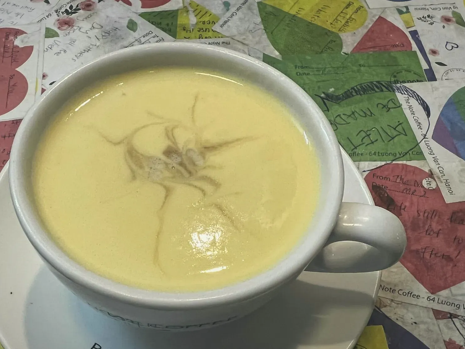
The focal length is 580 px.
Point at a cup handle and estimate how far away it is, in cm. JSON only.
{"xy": [366, 233], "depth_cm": 16.7}
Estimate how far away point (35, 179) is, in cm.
19.0
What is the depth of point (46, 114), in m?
0.200
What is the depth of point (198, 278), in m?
0.170
